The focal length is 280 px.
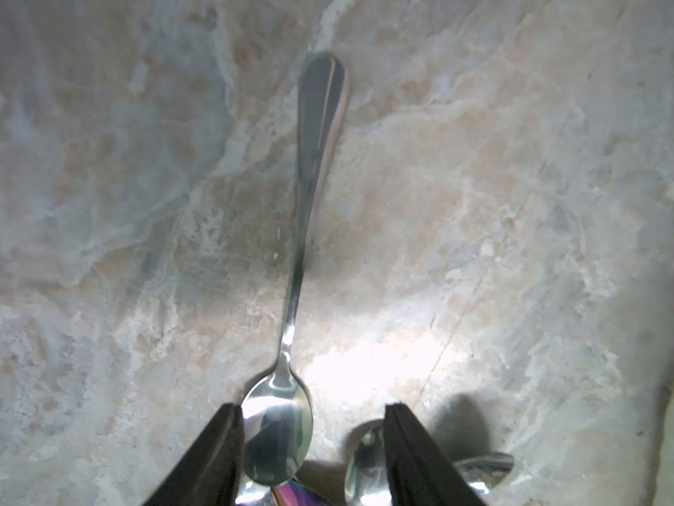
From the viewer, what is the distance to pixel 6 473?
138 mm

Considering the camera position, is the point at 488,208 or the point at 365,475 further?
the point at 365,475

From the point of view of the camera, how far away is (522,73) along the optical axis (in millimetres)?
110

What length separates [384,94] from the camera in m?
0.108

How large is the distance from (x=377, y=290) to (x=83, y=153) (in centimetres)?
13.0

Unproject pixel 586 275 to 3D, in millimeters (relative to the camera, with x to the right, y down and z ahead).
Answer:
(107, 9, 132)

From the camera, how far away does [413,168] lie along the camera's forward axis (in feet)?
0.378

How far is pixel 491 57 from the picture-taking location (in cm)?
10.8

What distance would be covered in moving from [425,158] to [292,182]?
0.175 ft

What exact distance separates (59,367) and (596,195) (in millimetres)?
250

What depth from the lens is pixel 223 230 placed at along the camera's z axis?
0.115 metres

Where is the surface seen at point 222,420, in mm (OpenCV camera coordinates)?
(-35, 47, 82)

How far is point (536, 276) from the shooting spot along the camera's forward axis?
0.131m

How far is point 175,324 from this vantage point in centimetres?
12.4

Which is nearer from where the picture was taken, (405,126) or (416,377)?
(405,126)

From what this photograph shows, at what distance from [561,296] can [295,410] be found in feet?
0.431

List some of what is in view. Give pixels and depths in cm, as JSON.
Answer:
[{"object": "plain steel spoon", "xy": [299, 245], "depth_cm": 11.9}]
